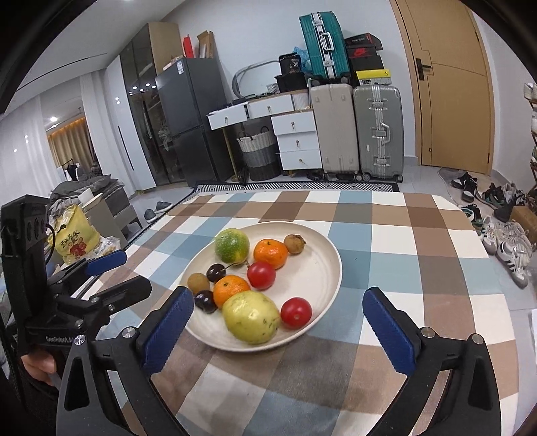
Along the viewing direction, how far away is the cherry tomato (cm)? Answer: 17.2 cm
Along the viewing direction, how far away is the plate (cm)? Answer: 24.0 cm
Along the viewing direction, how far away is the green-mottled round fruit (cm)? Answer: 26.1 cm
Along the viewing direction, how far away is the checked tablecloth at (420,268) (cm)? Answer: 20.6 cm
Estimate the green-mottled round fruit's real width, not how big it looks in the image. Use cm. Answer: 4.7 cm
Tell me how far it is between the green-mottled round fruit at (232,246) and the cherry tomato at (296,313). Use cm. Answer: 12.8 cm
